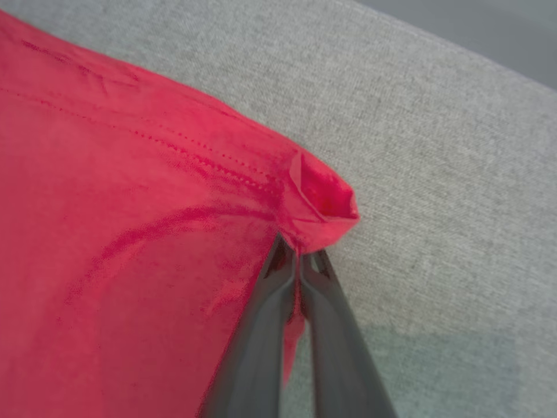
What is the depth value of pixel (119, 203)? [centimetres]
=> 11.1 centimetres.
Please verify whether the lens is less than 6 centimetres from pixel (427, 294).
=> No.
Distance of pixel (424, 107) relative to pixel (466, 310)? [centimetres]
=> 8.9 centimetres.
